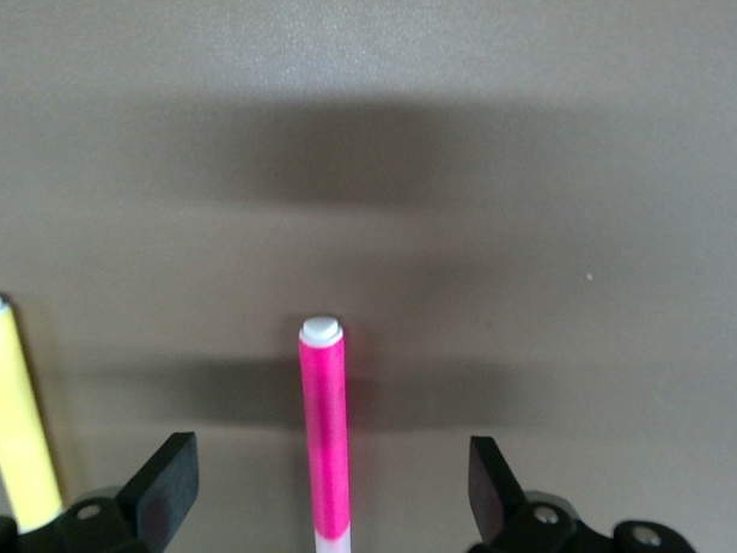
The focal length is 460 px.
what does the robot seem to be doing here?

probably lining up to grab a marker

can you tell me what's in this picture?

a bright pink marker-like stick with white ends sits between two black gripper fingers on a plain greyish surface, with part of a yellow one at the left edge.

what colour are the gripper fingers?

black

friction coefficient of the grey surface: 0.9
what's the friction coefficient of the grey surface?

the grey surface's friction coefficient is 0.9.

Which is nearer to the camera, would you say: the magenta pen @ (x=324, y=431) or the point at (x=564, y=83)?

The point at (x=564, y=83).

